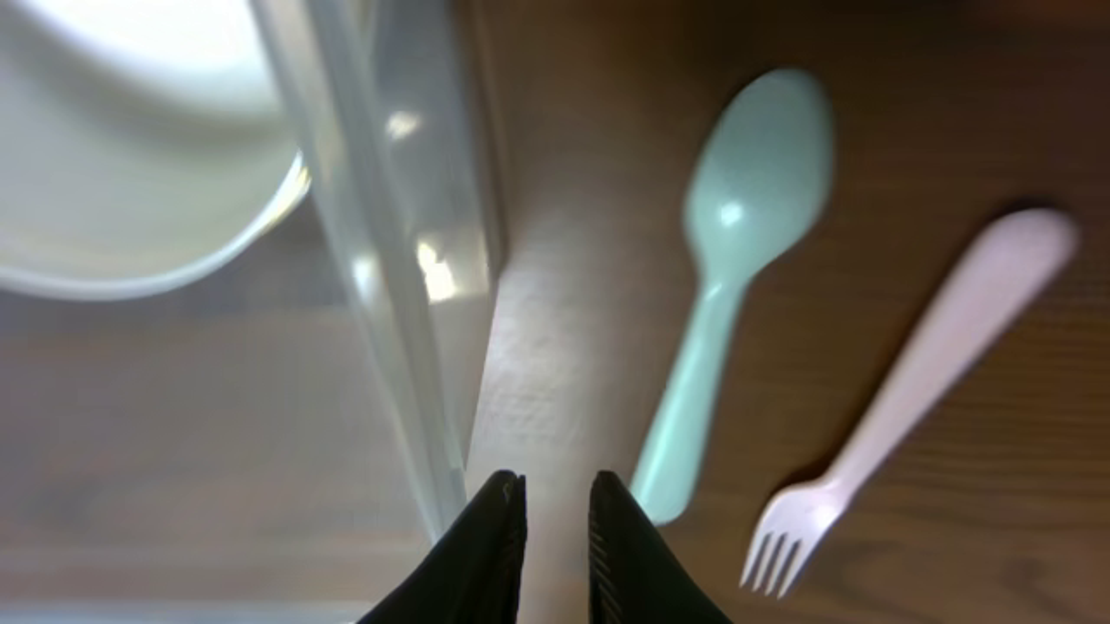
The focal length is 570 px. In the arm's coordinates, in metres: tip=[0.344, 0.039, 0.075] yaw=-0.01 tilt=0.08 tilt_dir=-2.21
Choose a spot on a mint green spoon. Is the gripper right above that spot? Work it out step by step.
Mint green spoon: at (760, 184)
Going straight down, the gripper lands at: (565, 287)
Offset right in the picture: about 0.050 m
Offset up in the picture: about 0.036 m
Picture right, in the arm's axes = (cos(yaw), sin(yaw)) = (cos(-0.01), sin(-0.01)) = (1.000, -0.010)
Picture up, in the arm's axes = (-sin(yaw), cos(yaw)) = (0.010, 1.000)
Move = offset right * picture right + offset up * picture up = 0.050 * (1.000, -0.010) + 0.036 * (0.010, 1.000) = (0.050, 0.035) m
Goal = tip + move = (0.344, 0.039) + (0.050, 0.035) = (0.394, 0.074) m
Length of the move = sqrt(0.050^2 + 0.035^2) = 0.061 m
Lined up (within 0.02 m)? 0.061 >= 0.02, so no
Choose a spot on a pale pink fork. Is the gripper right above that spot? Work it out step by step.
Pale pink fork: at (1024, 248)
Going straight down, the gripper lands at: (565, 287)
Offset right in the picture: about 0.121 m
Offset up in the picture: about 0.021 m
Picture right, in the arm's axes = (cos(yaw), sin(yaw)) = (cos(-0.01), sin(-0.01)) = (1.000, -0.010)
Picture up, in the arm's axes = (-sin(yaw), cos(yaw)) = (0.010, 1.000)
Move = offset right * picture right + offset up * picture up = 0.121 * (1.000, -0.010) + 0.021 * (0.010, 1.000) = (0.121, 0.020) m
Goal = tip + move = (0.344, 0.039) + (0.121, 0.020) = (0.465, 0.059) m
Length of the move = sqrt(0.121^2 + 0.020^2) = 0.123 m
Lined up (within 0.02 m)? 0.123 >= 0.02, so no
